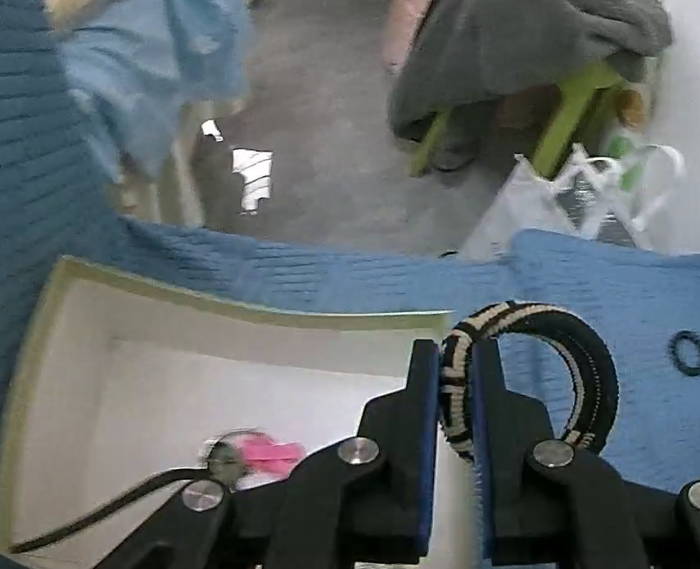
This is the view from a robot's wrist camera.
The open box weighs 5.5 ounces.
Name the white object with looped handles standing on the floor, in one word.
Bag
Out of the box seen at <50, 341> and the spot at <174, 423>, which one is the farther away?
Farther: the spot at <174, 423>
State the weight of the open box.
5.5 ounces
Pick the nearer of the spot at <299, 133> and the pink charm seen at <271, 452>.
It looks like the pink charm seen at <271, 452> is nearer.
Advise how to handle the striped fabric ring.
Grip its band gently.
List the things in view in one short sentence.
There is an open box with a pink item inside, a striped ring, a small dark ring, blue fabric, a white bag and a grey cloth over a green stool.
